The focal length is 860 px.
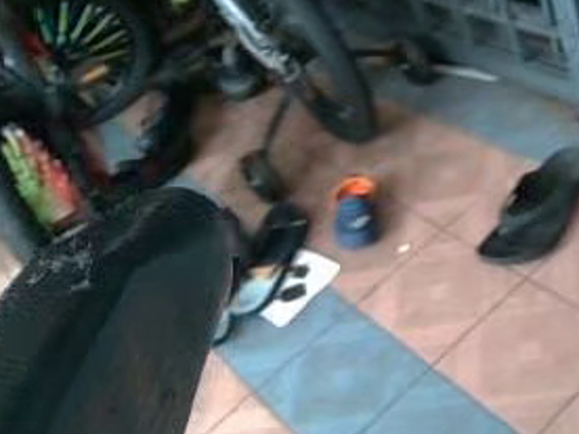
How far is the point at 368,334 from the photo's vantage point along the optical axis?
47.65 inches

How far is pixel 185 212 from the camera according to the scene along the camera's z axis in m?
0.094

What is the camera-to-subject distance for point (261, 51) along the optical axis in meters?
1.529

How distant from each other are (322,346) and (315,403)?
3.70 inches

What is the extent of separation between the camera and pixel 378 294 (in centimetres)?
125.5

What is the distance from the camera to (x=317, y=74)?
1.559 meters

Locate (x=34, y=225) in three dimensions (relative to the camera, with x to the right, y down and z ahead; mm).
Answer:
(-326, 10, 1185)

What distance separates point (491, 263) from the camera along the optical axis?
3.904ft

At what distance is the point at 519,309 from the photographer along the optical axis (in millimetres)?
1111

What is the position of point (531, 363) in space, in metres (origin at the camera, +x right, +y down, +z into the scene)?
(0.304, 0.187, 1.045)

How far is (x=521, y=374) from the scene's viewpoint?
1044 mm

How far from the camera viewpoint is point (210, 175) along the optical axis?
163.2 centimetres

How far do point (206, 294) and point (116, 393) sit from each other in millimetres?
24

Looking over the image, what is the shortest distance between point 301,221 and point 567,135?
45.4 centimetres

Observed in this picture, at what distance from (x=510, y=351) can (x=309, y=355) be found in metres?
0.302

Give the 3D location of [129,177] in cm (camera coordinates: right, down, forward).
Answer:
(-29.3, -7.6, 166.8)

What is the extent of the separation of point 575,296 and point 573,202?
16.6 centimetres
